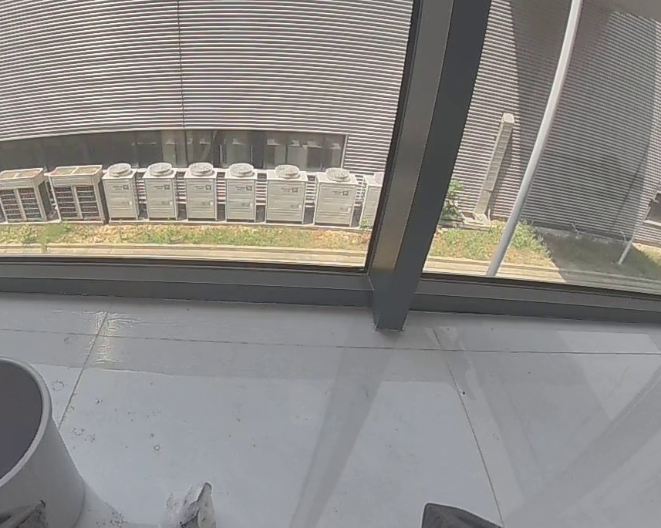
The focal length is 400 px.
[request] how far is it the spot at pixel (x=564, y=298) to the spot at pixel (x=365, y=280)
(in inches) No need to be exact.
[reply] About 24 inches.
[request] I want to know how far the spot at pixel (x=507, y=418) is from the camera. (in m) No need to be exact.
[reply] About 0.78 meters.
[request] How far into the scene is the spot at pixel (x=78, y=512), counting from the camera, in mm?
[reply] About 445 millimeters.
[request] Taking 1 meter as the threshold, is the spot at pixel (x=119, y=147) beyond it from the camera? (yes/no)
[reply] No.
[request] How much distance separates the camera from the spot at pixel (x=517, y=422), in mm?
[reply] About 779 millimeters.
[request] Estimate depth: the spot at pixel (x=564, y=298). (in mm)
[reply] About 1107 millimeters.
